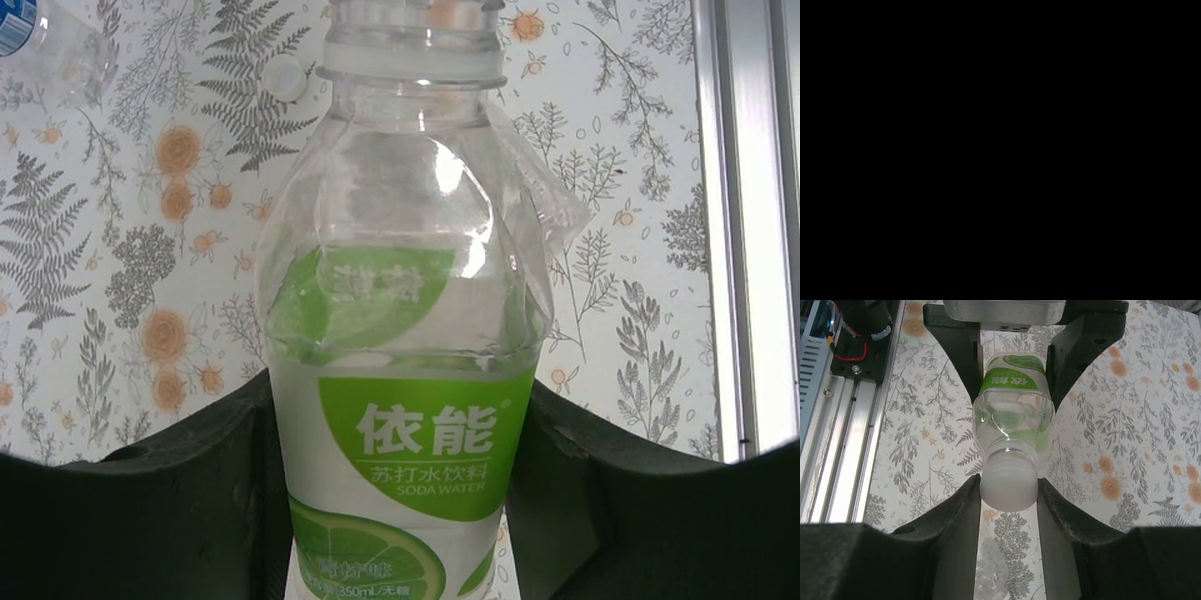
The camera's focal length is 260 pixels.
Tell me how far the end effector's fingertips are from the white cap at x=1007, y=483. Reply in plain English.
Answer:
approx 1.3 cm
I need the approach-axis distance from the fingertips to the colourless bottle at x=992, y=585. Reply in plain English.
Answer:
Roughly 0.8 cm.
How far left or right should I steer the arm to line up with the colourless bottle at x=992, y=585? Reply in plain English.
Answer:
Looks like 2.6 cm left.
